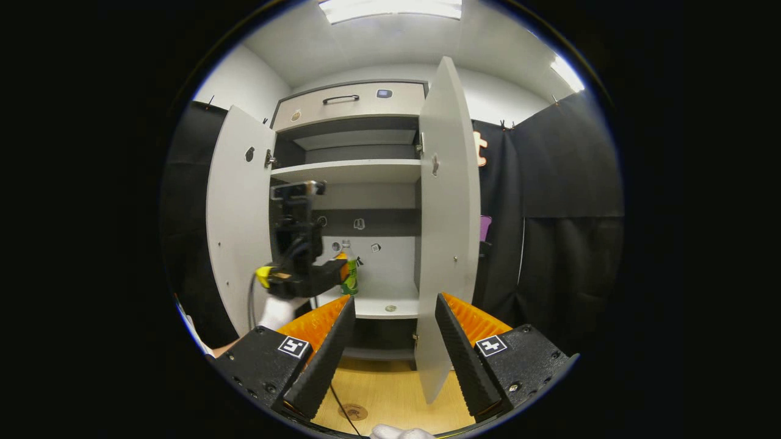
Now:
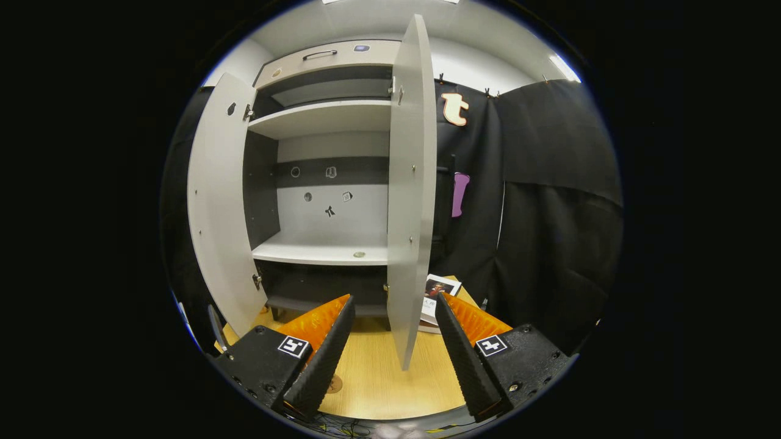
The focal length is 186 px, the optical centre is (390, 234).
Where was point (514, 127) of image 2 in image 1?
[528, 159]
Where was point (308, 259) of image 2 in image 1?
hidden
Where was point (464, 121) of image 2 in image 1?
[483, 160]
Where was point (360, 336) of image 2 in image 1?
[387, 376]
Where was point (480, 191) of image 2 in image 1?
[501, 231]
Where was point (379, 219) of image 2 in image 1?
[408, 270]
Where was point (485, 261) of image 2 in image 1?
[506, 298]
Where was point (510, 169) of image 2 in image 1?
[527, 204]
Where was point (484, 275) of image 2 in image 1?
[505, 311]
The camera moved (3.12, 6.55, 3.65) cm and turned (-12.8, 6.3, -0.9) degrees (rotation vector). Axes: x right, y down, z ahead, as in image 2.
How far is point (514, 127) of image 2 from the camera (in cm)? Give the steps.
Same point in image 1: (528, 159)
Lens distortion: too large to triangulate
Depth by eye ≈ 83.2 cm
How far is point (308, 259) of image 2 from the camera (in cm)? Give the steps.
Same point in image 1: hidden, so can't triangulate
Depth by eye ≈ 51.9 cm
